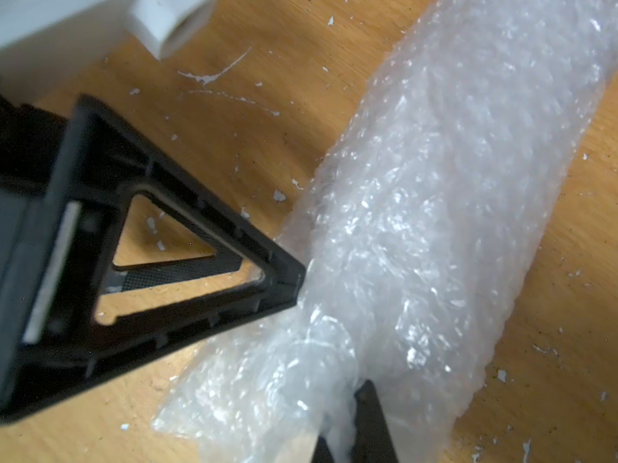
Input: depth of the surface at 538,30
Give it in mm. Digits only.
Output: 123
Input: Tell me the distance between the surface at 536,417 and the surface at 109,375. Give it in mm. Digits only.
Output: 203
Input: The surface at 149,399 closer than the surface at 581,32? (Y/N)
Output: N.
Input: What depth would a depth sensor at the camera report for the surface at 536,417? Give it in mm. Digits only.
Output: 163
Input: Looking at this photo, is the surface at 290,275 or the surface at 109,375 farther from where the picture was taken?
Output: surface at 290,275
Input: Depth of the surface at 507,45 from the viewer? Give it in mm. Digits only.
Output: 123
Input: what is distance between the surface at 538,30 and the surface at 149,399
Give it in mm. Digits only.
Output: 264
